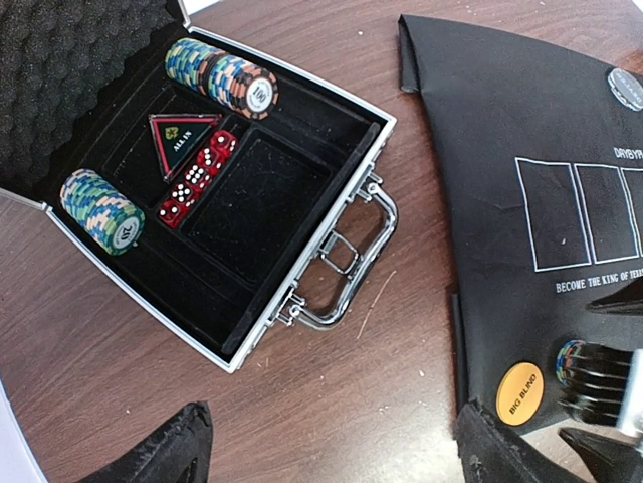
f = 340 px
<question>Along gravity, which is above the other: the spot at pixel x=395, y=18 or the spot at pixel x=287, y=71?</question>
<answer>The spot at pixel x=287, y=71.</answer>
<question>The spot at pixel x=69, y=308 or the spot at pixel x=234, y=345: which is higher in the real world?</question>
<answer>The spot at pixel x=234, y=345.</answer>
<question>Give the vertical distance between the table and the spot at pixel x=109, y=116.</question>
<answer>Approx. 38 millimetres.</answer>
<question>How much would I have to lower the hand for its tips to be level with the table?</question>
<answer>Approx. 136 millimetres.</answer>
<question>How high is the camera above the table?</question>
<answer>Approx. 237 millimetres.</answer>
